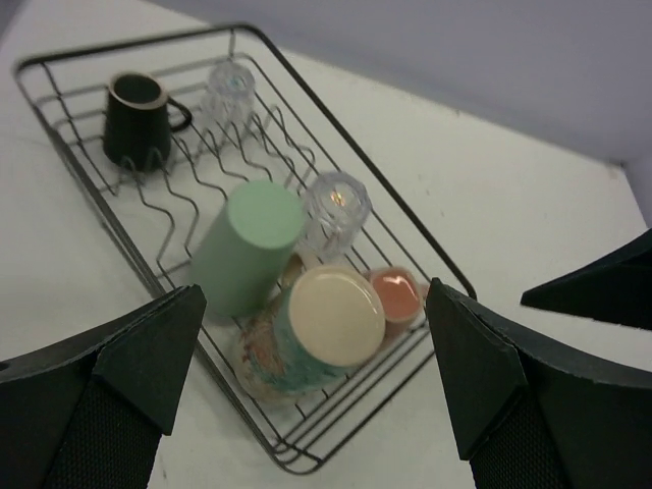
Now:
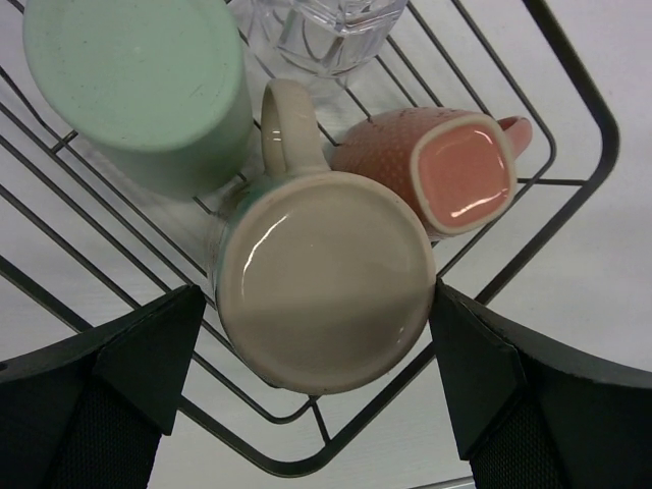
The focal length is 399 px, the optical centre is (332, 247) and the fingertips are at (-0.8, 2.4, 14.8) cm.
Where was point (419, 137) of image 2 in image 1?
[371, 275]
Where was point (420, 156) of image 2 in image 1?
[373, 283]
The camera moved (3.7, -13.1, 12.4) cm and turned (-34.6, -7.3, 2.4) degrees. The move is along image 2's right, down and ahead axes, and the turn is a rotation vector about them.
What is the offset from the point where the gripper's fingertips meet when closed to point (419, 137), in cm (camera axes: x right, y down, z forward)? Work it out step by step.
Same point in image 1: (371, 275)
Lens distortion: small
With the camera's turn undone = (371, 275) rotated by (34.6, 7.3, -2.4) degrees = (431, 5)
Disparity in y = 5 - 137 = -132 px
Pixels from centre = 5 - 247 = -242 px
Depth = (focal length * move down - pixels from centre * move ahead) / disparity = (399 * (-13.1) - (-242) * 12.4) / (-132) = (-5226.9 - (-3000.8)) / (-132) = -2226.1 / (-132) = 16.9 cm
Right of the camera = (x - centre x) * depth / focal length = (419 - 332) * 16.9 / 399 = 3.7 cm
Down from the camera = (y - centre y) * depth / focal length = (137 - 247) * 16.9 / 399 = -4.7 cm
From the fingertips = (right, down, depth) - fingertips = (3.7, -4.7, 16.9) - (-0.8, 2.4, 14.8) = (4.5, -7.1, 2.1) cm
Would closing now pinch that exact spot? no
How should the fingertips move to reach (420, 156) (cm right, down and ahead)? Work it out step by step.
Same point in image 1: (373, 283)
Lens distortion: small
With the camera's turn undone = (373, 283) rotated by (34.6, 7.3, -2.4) degrees = (433, 16)
Disparity in y = 16 - 156 = -140 px
Pixels from centre = 16 - 247 = -231 px
Depth = (focal length * move down - pixels from centre * move ahead) / disparity = (399 * (-13.1) - (-231) * 12.4) / (-140) = (-5226.9 - (-2864.4)) / (-140) = -2362.5 / (-140) = 16.9 cm
Right of the camera = (x - centre x) * depth / focal length = (420 - 332) * 16.9 / 399 = 3.7 cm
Down from the camera = (y - centre y) * depth / focal length = (156 - 247) * 16.9 / 399 = -3.9 cm
From the fingertips = (right, down, depth) - fingertips = (3.7, -3.9, 16.9) - (-0.8, 2.4, 14.8) = (4.5, -6.3, 2.1) cm
Would closing now pinch that exact spot? no
